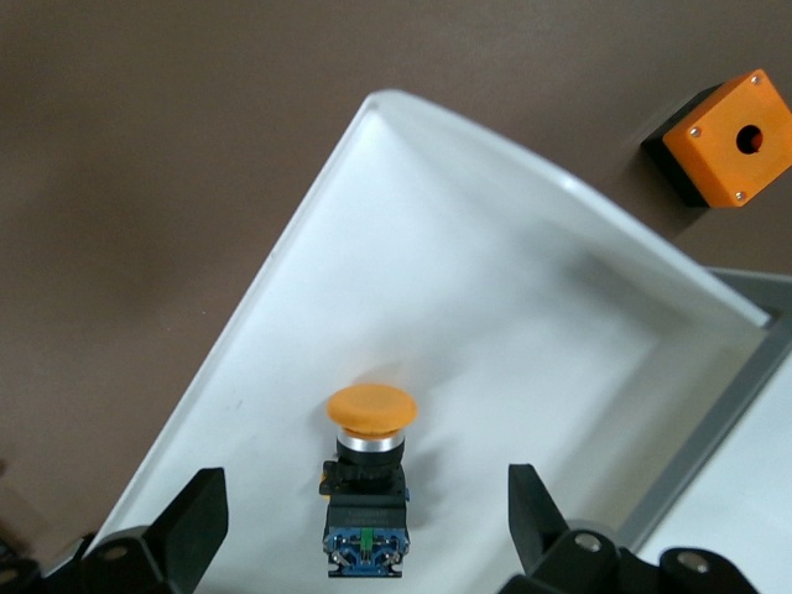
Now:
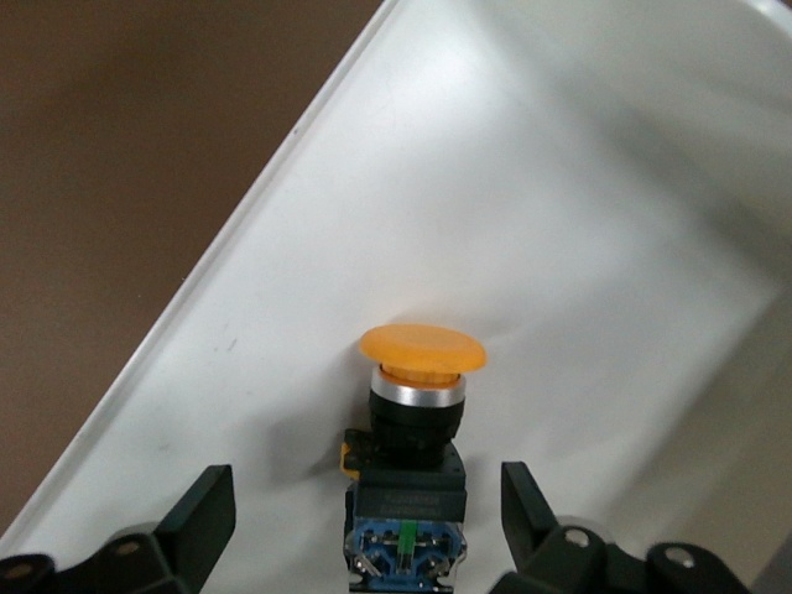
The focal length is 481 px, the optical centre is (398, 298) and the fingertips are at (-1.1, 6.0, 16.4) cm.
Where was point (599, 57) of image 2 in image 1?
[495, 175]
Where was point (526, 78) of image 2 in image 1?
[446, 196]
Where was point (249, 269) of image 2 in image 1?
[247, 351]
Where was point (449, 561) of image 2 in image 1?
[399, 554]
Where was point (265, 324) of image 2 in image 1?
[261, 389]
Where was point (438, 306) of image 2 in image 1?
[389, 367]
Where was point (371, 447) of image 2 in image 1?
[339, 477]
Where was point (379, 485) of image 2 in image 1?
[344, 506]
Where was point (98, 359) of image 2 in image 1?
[152, 403]
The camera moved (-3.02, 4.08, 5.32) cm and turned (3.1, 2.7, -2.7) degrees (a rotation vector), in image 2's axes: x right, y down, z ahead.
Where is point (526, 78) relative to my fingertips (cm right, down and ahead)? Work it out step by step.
Same point in image 1: (446, 196)
Lens distortion: small
Without the rotation = (446, 196) rotated by (-3.1, -2.7, 2.7) degrees = (427, 225)
Parallax in y = 225 - 78 = 147 px
Pixels from centre = 225 - 298 = -73 px
Depth = (focal length × move down - pixels from centre × move ahead) / parallax = (481 × 4.08 - (-73) × 5.32) / 147 = (1962.48 - (-388.36)) / 147 = 2350.84 / 147 = 16.0 cm
Right of the camera = (x - centre x) × depth / focal length = (526 - 398) × 16.0 / 481 = 4.3 cm
Down from the camera = (y - centre y) × depth / focal length = (78 - 298) × 16.0 / 481 = -7.3 cm
Offset = (right, down, depth) - fingertips = (4.3, -7.3, 16.0) - (-1.1, 6.0, 16.4) = (5.4, -13.3, -0.4) cm
Between the fingers? no
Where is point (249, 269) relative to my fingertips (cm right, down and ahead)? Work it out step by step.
Same point in image 1: (247, 351)
Lens distortion: small
Without the rotation = (247, 351) rotated by (-3.1, -2.7, 2.7) degrees = (218, 371)
Parallax in y = 371 - 269 = 102 px
Pixels from centre = 371 - 298 = 73 px
Depth = (focal length × move down - pixels from centre × move ahead) / parallax = (481 × 4.08 - 73 × 5.32) / 102 = (1962.48 - 388.36) / 102 = 1574.12 / 102 = 15.4 cm
Right of the camera = (x - centre x) × depth / focal length = (249 - 398) × 15.4 / 481 = -4.8 cm
Down from the camera = (y - centre y) × depth / focal length = (269 - 298) × 15.4 / 481 = -0.9 cm
Offset = (right, down, depth) - fingertips = (-4.8, -0.9, 15.4) - (-1.1, 6.0, 16.4) = (-3.7, -6.9, -1.0) cm
Between the fingers? no
